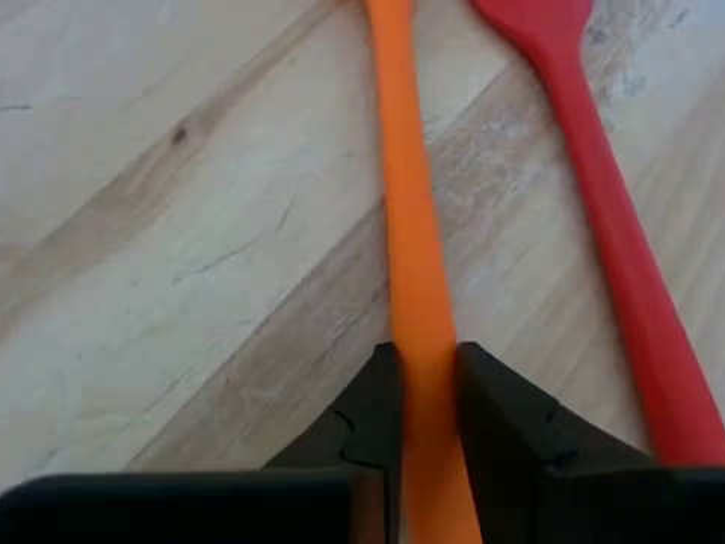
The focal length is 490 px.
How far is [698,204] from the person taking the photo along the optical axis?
0.299 feet

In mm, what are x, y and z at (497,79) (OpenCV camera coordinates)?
(26, -37, 93)

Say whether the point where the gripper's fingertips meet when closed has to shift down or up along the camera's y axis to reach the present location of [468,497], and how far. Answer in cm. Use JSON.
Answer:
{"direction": "down", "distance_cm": 1.9}

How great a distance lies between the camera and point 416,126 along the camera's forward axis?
91mm

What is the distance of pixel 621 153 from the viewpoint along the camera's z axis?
0.296 ft

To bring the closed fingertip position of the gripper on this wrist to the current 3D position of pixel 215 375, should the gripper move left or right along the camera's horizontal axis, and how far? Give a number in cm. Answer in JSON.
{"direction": "left", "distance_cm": 4.0}

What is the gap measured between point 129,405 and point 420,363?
52mm

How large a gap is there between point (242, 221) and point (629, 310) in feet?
0.237

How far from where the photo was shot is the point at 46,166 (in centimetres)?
9.5

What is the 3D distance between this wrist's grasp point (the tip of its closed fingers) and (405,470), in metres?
0.030

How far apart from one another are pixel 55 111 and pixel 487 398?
97mm

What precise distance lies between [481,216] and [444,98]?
0.024m

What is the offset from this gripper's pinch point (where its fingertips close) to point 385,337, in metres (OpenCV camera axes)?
(-0.009, -0.008, -0.022)

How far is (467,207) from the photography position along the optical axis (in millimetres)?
90

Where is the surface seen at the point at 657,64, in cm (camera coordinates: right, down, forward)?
(5.8, -4.1, 9.4)

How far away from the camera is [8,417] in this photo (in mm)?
88

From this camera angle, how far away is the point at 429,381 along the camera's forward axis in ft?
0.275

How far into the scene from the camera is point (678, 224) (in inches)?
3.56

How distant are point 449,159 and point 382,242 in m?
0.020

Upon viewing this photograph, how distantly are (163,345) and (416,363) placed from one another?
0.150 ft

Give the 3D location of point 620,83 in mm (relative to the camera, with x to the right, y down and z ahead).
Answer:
(50, -36, 93)

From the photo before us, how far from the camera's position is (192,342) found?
0.089 meters
